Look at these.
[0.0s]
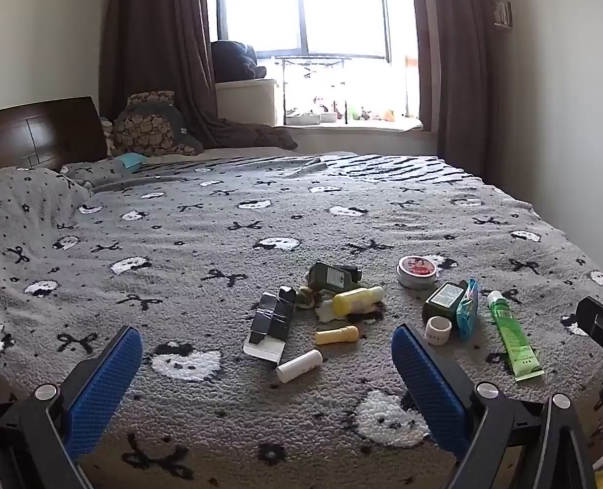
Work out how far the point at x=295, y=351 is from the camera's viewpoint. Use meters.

0.363 m.

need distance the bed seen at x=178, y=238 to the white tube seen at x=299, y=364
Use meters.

0.470 m.

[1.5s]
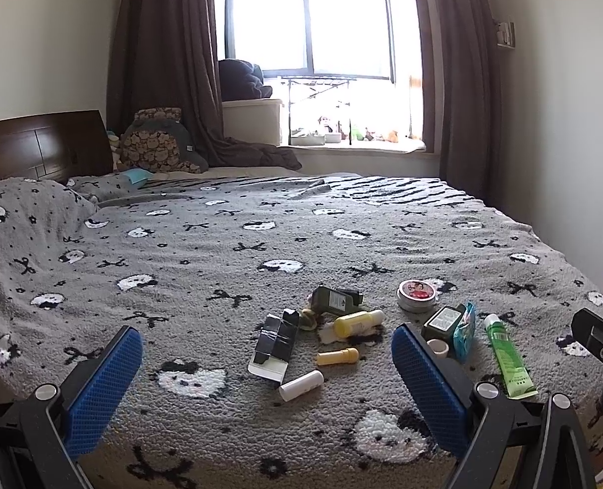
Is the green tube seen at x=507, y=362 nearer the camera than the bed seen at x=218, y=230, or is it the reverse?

The green tube.

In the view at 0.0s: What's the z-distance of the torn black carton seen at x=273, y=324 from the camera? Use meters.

0.364 m.

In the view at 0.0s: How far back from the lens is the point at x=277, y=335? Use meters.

0.352 m.

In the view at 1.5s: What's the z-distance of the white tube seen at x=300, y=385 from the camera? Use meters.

0.332 m.

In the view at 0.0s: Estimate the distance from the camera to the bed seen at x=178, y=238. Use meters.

0.671 m.

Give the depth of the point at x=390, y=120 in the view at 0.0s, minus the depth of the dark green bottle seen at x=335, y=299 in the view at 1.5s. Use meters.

1.847 m.

